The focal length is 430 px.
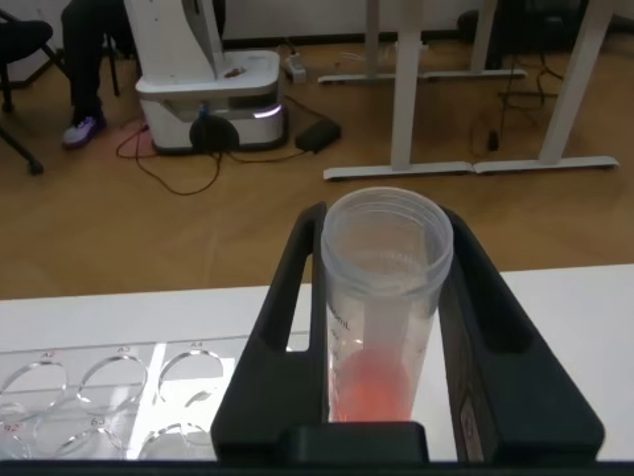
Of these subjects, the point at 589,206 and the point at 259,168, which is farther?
the point at 259,168

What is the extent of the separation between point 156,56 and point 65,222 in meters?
0.71

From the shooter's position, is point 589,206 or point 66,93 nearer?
point 589,206

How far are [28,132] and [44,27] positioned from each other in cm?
52.7

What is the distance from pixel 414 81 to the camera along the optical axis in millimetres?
1406

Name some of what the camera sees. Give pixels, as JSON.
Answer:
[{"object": "test tube", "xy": [382, 311]}, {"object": "rack", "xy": [87, 396]}]

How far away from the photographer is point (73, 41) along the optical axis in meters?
1.86

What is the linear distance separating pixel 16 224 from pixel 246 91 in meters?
0.96

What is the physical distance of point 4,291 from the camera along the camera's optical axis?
133.6 cm

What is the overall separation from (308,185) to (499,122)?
100.6cm

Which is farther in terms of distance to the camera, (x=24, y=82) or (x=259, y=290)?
(x=24, y=82)

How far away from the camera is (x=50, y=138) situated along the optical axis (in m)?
2.07

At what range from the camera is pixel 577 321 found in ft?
0.94

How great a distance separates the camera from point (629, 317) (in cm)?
28.5

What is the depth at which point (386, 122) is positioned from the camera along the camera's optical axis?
2.01 meters

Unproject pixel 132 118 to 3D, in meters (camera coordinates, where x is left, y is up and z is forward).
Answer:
(0.914, 0.595, 2.173)

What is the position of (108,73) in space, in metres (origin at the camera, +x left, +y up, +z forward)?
(1.266, 1.004, 2.667)

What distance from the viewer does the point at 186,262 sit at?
1.38 metres
